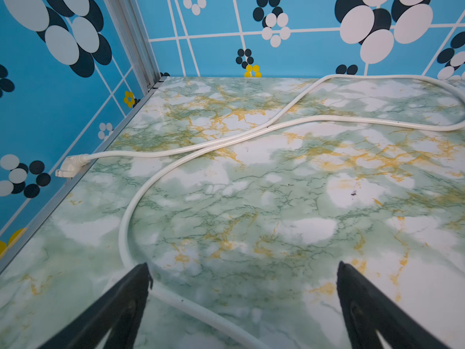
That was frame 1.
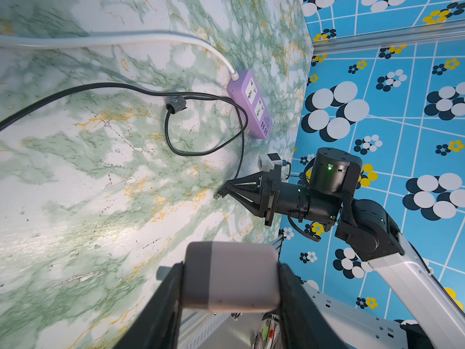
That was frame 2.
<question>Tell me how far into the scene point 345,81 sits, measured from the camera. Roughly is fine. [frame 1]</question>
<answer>Close to 36 centimetres.</answer>
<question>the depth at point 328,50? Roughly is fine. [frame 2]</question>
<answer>Around 76 centimetres.</answer>
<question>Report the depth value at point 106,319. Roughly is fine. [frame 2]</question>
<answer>Estimated at 24 centimetres.</answer>
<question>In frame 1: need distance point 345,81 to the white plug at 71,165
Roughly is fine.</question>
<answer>I'd say 48 centimetres.</answer>
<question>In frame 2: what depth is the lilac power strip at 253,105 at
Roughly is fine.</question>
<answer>Somewhere near 38 centimetres.</answer>
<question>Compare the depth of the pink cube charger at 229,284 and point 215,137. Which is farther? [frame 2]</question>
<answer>Farther: point 215,137</answer>
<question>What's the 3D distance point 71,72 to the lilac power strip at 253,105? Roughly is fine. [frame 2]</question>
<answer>approx 28 centimetres</answer>
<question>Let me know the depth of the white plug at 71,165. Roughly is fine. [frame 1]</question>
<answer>It's roughly 28 centimetres from the lens.</answer>
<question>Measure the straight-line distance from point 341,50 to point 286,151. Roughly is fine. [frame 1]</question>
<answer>Straight line: 27 centimetres.</answer>
